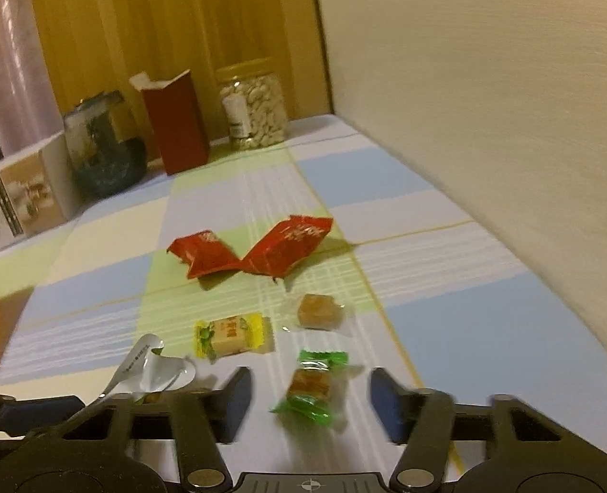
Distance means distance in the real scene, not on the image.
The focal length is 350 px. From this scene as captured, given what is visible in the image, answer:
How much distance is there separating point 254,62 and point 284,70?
11.0 centimetres

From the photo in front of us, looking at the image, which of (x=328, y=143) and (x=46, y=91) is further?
(x=46, y=91)

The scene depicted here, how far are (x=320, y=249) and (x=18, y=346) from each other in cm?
30.3

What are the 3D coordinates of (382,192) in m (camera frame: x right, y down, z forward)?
(0.080, -0.056, 0.356)

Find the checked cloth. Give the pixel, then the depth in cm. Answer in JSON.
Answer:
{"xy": [431, 341], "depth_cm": 19.2}

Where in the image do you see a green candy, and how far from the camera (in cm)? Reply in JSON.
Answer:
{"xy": [311, 387], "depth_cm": 16.5}

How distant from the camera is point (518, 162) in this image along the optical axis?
0.220m

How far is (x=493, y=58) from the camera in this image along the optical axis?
0.210m

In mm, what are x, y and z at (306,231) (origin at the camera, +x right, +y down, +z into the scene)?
(2, -11, 262)

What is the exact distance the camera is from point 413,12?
287mm

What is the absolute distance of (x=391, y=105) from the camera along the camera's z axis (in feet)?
1.348

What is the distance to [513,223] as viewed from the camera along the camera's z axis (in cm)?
24.3

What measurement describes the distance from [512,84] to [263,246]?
0.217 metres

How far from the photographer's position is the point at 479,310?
0.673ft

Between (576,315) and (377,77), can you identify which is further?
(377,77)

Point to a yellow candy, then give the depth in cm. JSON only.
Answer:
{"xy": [233, 334], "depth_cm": 21.2}

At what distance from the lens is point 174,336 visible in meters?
0.232

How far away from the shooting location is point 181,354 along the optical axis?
0.216m

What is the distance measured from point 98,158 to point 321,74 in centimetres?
41.6

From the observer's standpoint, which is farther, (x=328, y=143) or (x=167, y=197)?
(x=328, y=143)
